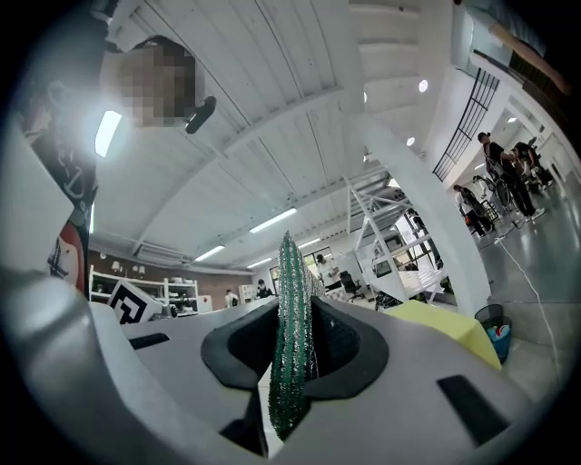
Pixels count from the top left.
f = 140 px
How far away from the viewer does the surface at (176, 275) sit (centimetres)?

About 321.4 centimetres

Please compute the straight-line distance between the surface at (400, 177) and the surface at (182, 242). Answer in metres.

About 4.760 metres

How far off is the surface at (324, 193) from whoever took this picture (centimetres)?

About 305.5 centimetres

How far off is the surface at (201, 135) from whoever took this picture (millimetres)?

About 1307 millimetres

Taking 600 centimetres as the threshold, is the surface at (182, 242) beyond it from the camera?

No

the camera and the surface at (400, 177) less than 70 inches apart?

Yes

